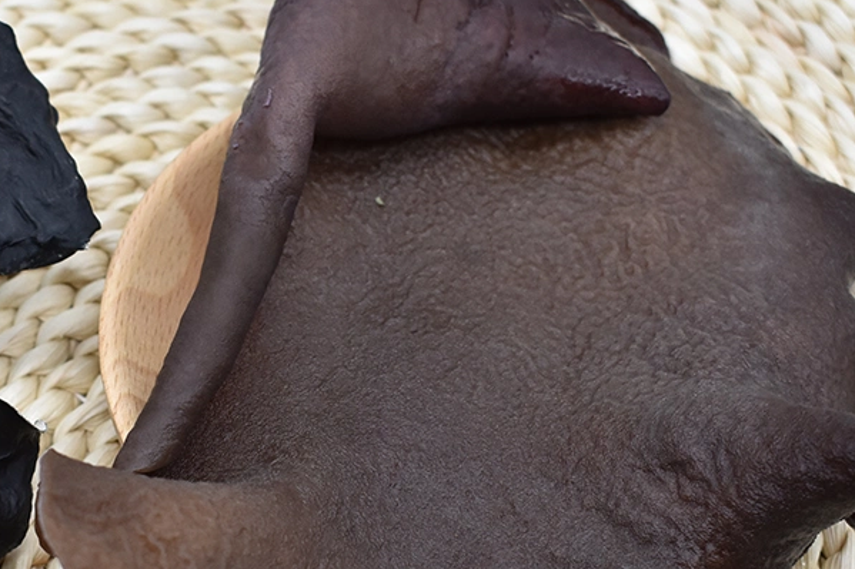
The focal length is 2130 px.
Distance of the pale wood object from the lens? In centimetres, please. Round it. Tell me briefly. Somewhere near 25 cm.
